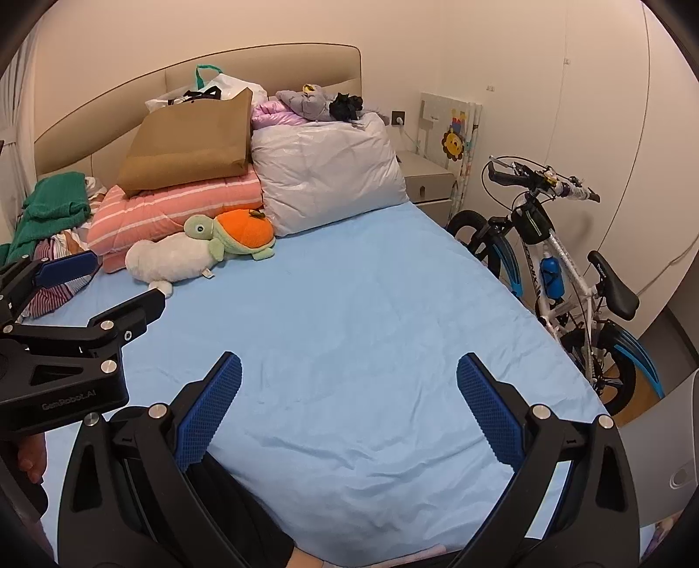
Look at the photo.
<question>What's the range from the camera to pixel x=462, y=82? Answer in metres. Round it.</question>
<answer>It's roughly 1.07 m from the lens.</answer>
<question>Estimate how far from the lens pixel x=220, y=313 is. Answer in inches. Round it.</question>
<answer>The camera is 22 in from pixel x=220, y=313.</answer>
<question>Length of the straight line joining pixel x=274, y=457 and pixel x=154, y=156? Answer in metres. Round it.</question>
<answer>Roughly 0.81 m.</answer>
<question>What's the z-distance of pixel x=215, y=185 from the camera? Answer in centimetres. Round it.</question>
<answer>The camera is 66 cm from pixel x=215, y=185.</answer>
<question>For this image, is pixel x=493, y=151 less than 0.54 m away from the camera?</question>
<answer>No.</answer>
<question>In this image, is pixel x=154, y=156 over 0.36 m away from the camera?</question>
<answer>Yes.</answer>
